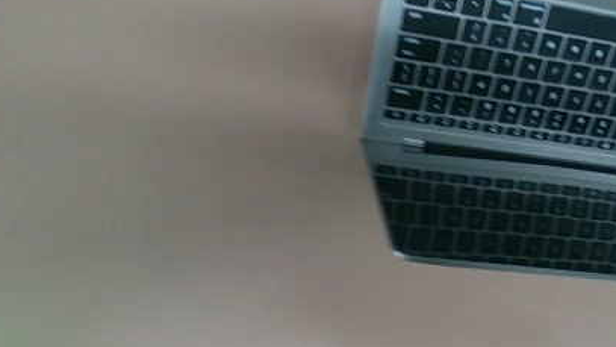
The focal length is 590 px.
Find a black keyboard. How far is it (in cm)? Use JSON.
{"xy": [491, 62], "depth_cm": 41.8}
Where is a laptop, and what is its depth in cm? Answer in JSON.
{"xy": [589, 12], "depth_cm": 40.8}
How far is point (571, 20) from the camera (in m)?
0.409
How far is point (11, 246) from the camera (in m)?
0.451
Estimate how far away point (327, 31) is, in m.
0.401
